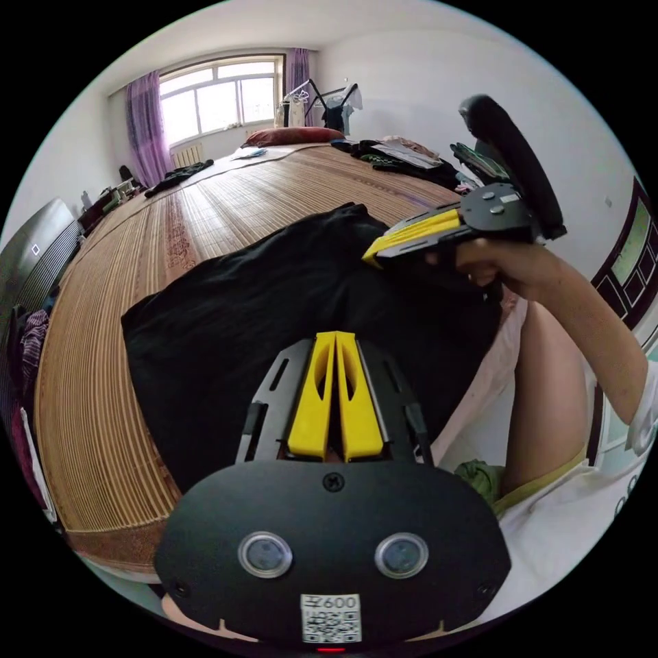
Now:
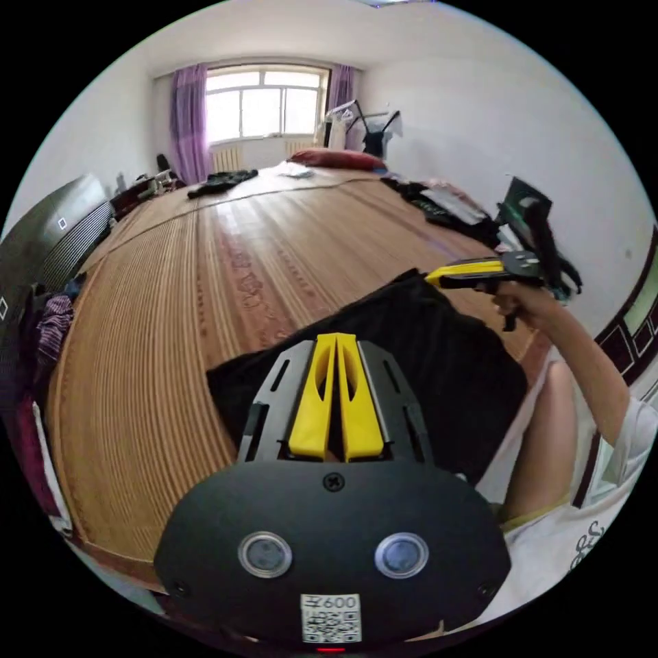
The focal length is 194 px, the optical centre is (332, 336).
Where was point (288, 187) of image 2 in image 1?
[237, 166]
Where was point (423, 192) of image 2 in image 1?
[372, 147]
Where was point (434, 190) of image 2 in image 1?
[386, 144]
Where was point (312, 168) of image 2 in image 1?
[266, 147]
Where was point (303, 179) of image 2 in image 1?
[255, 158]
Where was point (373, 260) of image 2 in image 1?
[308, 204]
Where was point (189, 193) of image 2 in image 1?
[146, 193]
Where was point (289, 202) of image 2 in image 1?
[238, 179]
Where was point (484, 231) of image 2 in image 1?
[442, 174]
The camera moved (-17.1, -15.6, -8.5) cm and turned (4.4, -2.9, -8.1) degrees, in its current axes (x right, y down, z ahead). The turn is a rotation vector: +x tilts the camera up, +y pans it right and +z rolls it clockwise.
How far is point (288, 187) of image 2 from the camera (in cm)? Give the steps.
Match in image 1: (237, 166)
Lens distortion: too large to triangulate
Depth by eye ≈ 146.9 cm
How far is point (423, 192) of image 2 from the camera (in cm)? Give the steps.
Match in image 1: (372, 147)
Lens distortion: too large to triangulate
Depth by eye ≈ 126.8 cm
